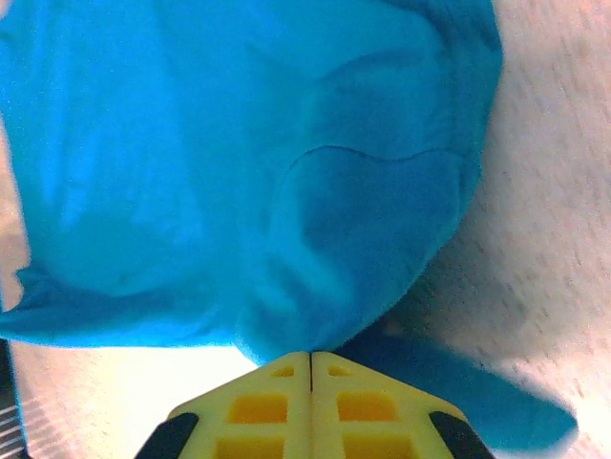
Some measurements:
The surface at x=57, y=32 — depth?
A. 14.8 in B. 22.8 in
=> A
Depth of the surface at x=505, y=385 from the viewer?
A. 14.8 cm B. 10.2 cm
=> A
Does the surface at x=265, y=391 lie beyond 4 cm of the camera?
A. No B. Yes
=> B
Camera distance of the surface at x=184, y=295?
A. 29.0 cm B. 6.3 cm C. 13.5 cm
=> A
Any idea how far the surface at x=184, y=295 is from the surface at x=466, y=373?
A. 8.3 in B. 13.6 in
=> A
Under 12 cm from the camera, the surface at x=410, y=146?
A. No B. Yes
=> A
